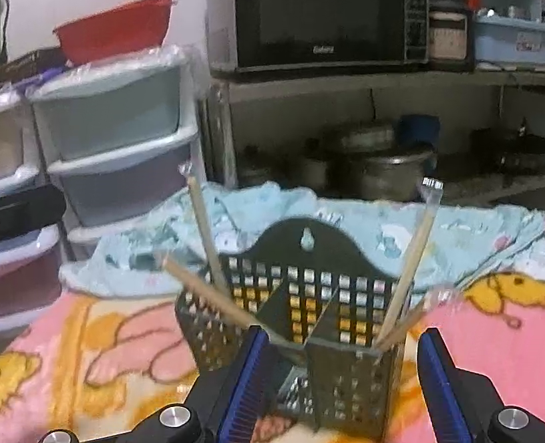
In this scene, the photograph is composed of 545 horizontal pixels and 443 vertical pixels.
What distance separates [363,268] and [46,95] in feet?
2.317

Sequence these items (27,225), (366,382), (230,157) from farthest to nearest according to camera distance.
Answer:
(230,157) → (366,382) → (27,225)

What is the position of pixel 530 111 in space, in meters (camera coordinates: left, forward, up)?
(-0.954, 1.286, 0.433)

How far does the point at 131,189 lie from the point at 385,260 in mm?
581

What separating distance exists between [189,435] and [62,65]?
36.89 inches

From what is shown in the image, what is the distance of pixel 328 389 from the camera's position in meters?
0.286

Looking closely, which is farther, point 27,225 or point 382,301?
point 382,301

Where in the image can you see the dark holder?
(306, 327)

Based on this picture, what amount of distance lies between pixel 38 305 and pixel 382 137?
98.6 centimetres

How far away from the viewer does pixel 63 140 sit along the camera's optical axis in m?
0.775

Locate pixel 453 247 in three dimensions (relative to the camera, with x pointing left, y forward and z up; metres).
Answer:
(-0.239, 0.509, -0.034)

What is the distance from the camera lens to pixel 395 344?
24.3 centimetres

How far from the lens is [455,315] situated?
42.2 cm

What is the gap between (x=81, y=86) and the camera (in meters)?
0.698

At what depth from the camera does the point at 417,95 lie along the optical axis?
1.320 m

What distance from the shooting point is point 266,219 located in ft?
1.973

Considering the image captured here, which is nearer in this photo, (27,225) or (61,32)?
(27,225)

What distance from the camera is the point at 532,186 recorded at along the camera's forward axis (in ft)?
3.735
